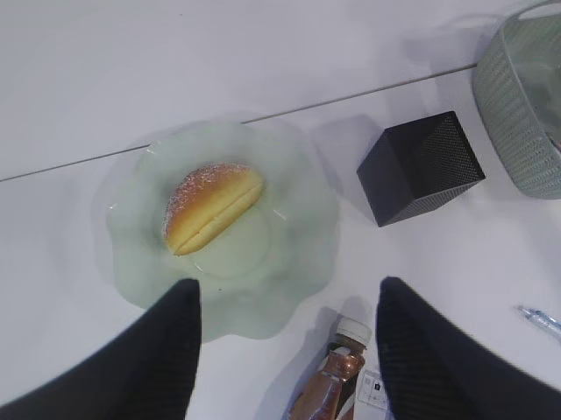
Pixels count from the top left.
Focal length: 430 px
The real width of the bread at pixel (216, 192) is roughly 6 centimetres.
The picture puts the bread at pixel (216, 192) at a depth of 41 centimetres.
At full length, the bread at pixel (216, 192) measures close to 11 centimetres.
